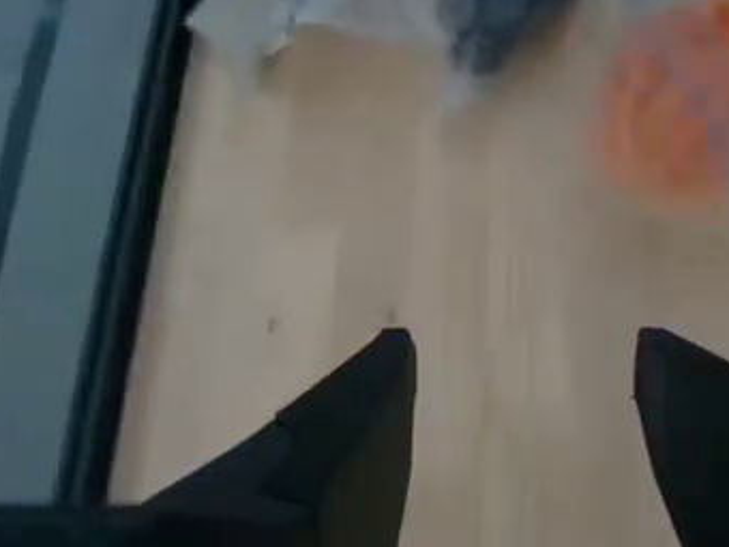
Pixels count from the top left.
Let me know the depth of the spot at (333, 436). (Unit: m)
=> 0.072m
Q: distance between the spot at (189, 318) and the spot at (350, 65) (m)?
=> 0.182m
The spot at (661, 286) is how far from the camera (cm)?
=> 32.4cm
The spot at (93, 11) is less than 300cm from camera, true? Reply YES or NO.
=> YES
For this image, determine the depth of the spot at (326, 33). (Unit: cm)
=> 44.9cm
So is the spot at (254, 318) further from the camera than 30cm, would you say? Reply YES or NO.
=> YES
